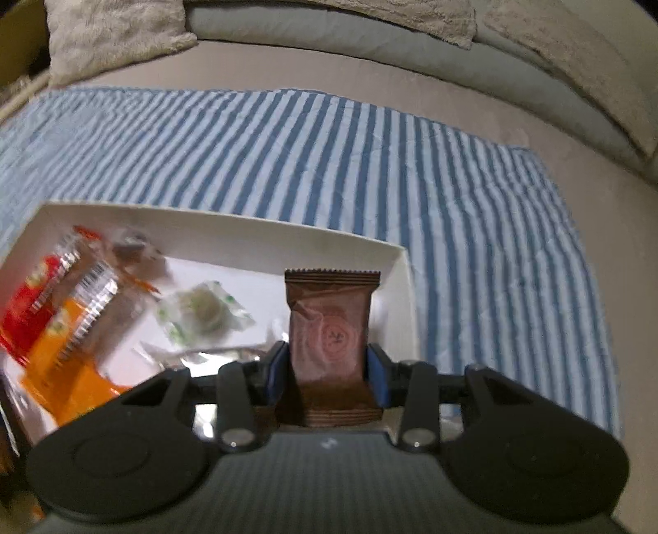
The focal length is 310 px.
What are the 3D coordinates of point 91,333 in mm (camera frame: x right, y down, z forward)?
(-159, 35, 163)

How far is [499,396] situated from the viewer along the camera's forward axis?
75 mm

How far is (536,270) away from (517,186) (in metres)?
0.14

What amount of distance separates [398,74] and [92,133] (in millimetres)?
590

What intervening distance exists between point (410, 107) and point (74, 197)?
1.659 ft

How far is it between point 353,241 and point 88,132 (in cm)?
41.6

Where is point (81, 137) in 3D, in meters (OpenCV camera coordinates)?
(-0.346, -0.204, 0.295)

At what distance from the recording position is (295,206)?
10.61 inches

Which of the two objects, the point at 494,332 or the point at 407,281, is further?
the point at 494,332

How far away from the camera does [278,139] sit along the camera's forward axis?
0.32 m

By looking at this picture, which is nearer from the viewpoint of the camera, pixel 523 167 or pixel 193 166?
pixel 193 166

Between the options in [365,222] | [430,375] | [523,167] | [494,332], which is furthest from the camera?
[523,167]

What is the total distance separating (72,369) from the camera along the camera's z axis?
139mm

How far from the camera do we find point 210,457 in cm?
5.1

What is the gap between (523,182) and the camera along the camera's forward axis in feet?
1.15

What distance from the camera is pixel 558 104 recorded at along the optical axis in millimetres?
554

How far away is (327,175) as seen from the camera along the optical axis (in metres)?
0.30

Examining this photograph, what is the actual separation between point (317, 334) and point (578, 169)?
0.71 m

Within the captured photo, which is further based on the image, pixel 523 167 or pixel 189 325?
pixel 523 167

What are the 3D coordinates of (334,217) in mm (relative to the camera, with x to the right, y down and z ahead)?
(6, -57, 268)

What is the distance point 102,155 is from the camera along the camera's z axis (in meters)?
0.28

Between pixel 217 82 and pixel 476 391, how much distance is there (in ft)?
1.81

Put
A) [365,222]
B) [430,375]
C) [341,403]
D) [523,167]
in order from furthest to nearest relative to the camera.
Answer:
[523,167], [365,222], [341,403], [430,375]
